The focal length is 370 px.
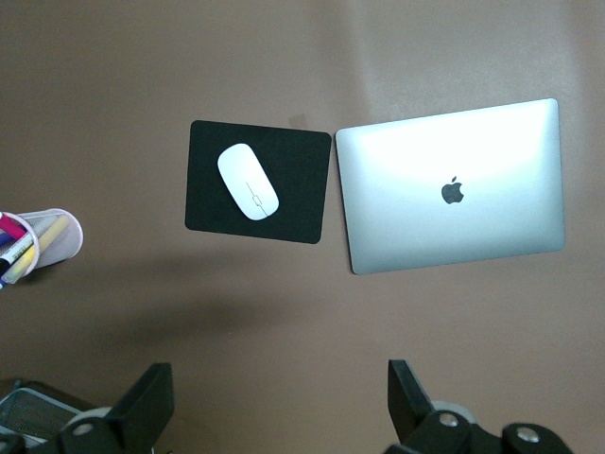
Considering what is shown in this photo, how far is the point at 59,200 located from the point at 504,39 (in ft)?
2.25

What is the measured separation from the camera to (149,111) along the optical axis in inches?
20.99

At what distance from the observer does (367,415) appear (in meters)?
0.58

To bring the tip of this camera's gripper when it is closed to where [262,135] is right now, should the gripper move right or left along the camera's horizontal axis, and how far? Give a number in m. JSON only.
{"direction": "left", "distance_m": 0.052}

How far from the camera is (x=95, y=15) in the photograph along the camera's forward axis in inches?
20.46

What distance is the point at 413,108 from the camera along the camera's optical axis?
1.669 feet

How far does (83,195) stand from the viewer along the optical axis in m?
0.56

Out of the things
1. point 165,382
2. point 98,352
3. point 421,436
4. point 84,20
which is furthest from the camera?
point 98,352

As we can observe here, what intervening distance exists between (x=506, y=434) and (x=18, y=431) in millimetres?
745

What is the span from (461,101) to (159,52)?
1.420 ft

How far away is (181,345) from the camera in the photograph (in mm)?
581

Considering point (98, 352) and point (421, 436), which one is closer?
point (421, 436)

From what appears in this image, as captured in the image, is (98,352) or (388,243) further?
(98,352)

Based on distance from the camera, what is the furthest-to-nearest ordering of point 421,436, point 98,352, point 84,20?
point 98,352 → point 84,20 → point 421,436

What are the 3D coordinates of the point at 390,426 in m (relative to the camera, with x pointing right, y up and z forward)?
(0.136, -0.309, 0.577)

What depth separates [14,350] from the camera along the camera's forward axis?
60.3 cm

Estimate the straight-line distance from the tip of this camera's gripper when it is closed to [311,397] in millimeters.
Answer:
462

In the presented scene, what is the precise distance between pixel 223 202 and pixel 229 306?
161 millimetres

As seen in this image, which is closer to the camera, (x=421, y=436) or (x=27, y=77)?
(x=421, y=436)

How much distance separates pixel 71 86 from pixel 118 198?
17.5 cm

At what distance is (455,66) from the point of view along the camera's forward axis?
1.633ft

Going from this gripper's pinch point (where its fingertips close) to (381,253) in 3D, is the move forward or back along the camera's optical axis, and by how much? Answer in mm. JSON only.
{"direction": "forward", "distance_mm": 370}

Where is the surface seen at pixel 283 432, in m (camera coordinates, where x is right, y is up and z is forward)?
(-0.036, -0.327, 0.591)

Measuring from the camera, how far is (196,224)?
1.812 feet

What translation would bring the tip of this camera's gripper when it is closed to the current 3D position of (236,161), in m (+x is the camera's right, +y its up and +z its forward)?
(-0.086, 0.161, 0.352)

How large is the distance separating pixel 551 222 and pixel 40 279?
782 mm

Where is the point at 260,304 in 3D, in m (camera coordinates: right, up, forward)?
(-0.069, -0.112, 0.563)
